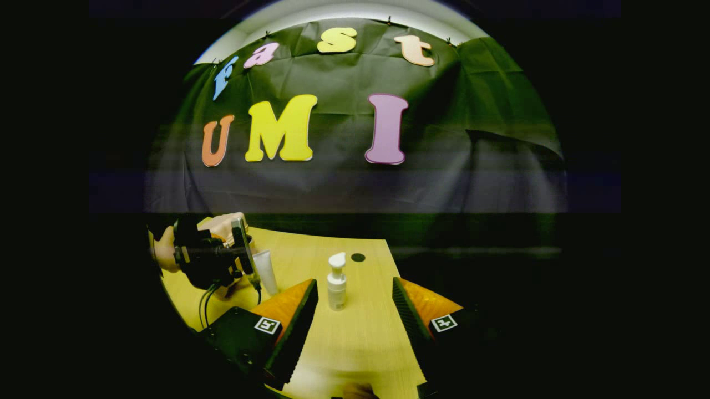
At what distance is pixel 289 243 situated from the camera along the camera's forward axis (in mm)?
744

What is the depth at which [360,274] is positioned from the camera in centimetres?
59.2

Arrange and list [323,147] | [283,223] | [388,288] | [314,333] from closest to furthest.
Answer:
[314,333] → [388,288] → [323,147] → [283,223]

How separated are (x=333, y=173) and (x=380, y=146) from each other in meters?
0.224

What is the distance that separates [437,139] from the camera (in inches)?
26.60

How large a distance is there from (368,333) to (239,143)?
96.8cm

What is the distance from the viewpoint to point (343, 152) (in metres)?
0.676

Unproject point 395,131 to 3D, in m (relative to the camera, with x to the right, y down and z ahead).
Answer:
(0.179, -0.386, 0.646)

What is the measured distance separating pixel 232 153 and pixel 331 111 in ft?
1.730

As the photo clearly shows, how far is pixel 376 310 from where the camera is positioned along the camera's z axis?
438 mm

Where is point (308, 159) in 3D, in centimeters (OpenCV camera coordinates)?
(-17.0, -25.8, 68.8)

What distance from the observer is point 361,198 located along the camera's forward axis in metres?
0.762

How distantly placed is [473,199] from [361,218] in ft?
1.872

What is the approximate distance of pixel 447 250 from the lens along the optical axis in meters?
0.889

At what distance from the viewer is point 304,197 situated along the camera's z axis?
759 millimetres

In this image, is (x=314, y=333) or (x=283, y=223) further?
(x=283, y=223)

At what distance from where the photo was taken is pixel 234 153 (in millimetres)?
703

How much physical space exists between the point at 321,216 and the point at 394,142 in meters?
0.477

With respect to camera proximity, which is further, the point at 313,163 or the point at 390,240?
the point at 390,240

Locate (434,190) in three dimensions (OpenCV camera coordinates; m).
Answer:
(0.380, -0.132, 0.765)

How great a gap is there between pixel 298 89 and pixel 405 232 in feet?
2.932

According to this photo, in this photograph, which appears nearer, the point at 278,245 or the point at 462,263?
the point at 278,245

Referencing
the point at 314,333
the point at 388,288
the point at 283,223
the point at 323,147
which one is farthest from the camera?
the point at 283,223
